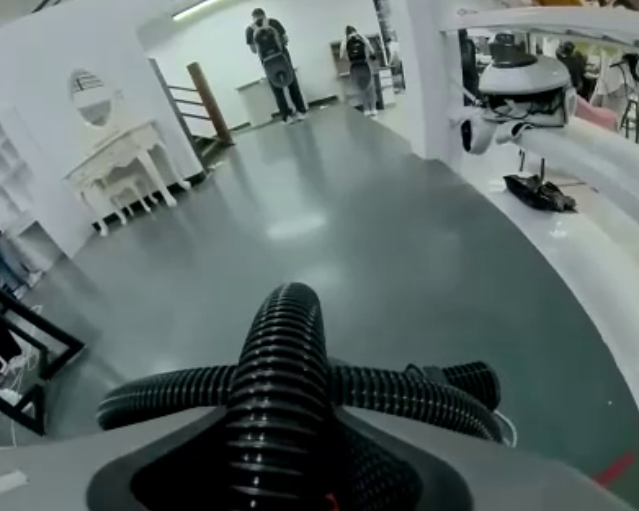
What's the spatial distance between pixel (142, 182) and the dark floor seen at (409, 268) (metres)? 2.47 m
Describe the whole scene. This is a wide, tilted view of an indoor room with white walls and a smooth grey-green floor. Black ribbed hoses fill the foreground, a white dressing table stands by the left wall, and two people are standing at the far end. On the right, an opening edged in white looks into a busier area.
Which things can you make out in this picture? I can see black ribbed hoses, a white table with curved legs, an oval mirror, a brown post, two people at the back, a white and black device, a black bag-like item and a black frame.
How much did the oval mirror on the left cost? The photo doesn't show what the mirror cost, so I can't tell.
